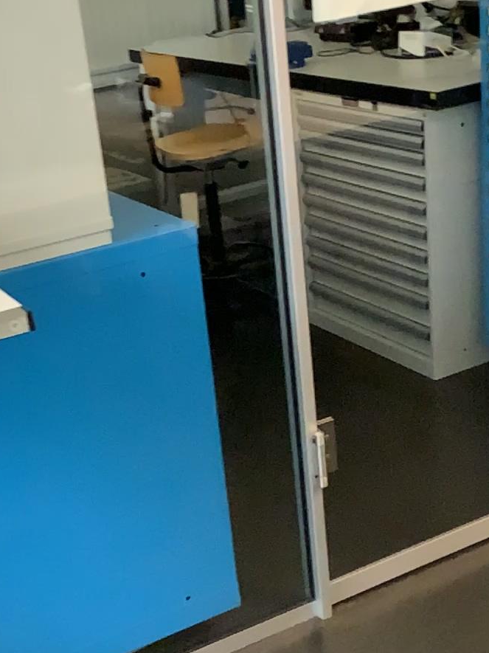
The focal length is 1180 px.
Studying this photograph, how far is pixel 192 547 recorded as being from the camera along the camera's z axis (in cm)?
243

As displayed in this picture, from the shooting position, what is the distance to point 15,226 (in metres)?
2.04

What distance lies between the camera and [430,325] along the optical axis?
146 inches

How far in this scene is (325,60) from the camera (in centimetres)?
374

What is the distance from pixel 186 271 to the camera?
2275 millimetres

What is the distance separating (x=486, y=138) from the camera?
3.52m

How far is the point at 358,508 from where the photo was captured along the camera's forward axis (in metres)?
2.96

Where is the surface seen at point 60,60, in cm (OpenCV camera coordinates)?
(-31, -45, 200)

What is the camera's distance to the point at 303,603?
258 cm

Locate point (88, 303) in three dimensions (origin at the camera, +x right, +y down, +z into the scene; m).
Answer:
(-0.29, -0.04, 2.16)

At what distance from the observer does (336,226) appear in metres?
3.88
